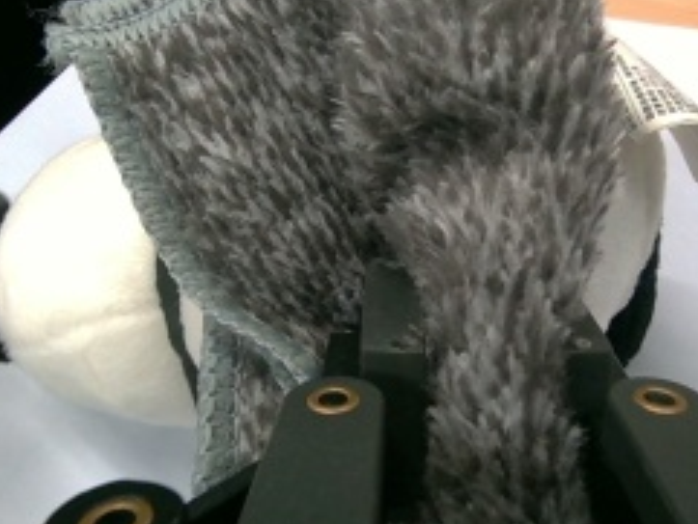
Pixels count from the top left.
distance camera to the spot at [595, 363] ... 3 in.
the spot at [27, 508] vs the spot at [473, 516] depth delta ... 9 in.
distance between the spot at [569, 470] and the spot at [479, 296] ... 1 in.
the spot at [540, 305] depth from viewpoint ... 3 in.
